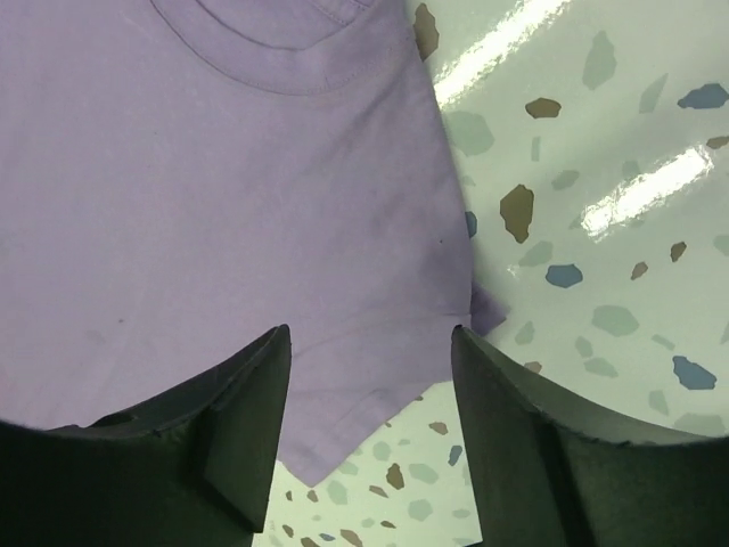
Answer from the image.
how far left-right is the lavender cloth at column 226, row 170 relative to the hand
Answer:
Left: 82 millimeters
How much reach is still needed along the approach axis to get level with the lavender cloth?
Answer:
127 millimeters
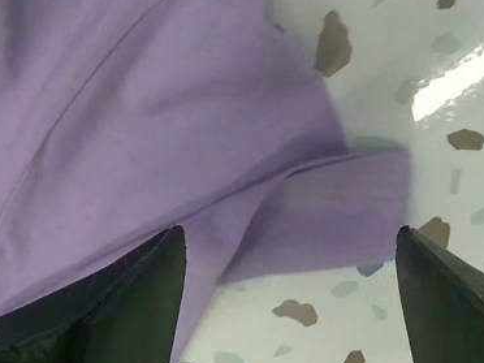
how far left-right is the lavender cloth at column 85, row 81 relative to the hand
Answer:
Left: 78 millimeters
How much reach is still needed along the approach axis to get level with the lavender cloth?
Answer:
71 millimeters
